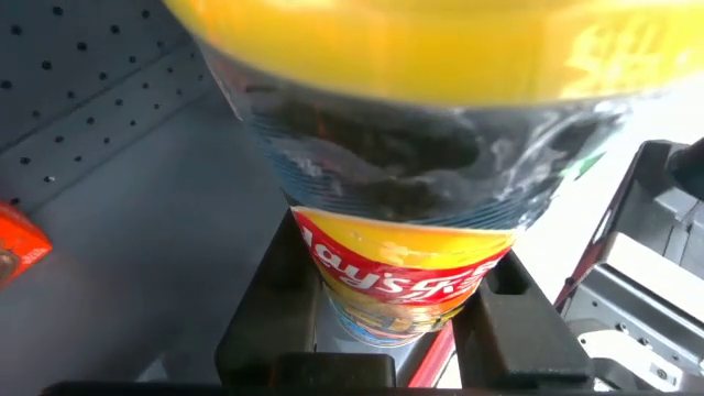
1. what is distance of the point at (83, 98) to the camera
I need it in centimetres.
~25.4 cm
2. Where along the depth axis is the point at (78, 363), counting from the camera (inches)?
~8.8 in
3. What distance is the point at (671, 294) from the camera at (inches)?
~16.7 in
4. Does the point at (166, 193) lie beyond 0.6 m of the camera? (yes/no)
No
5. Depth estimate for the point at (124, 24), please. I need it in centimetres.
~24.9 cm
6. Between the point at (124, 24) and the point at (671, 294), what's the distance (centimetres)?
~60.7 cm
